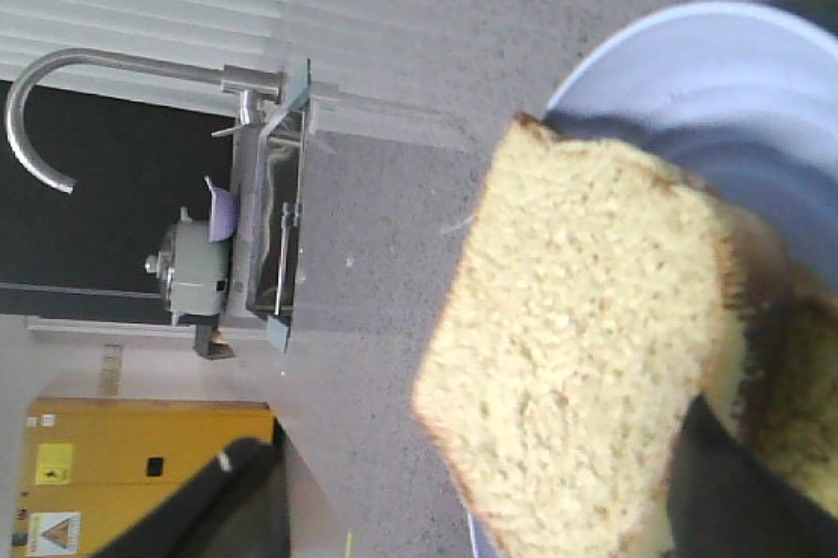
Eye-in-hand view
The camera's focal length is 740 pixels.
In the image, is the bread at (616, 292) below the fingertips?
No.
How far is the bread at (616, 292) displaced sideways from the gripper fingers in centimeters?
Around 3.5 cm to the right.
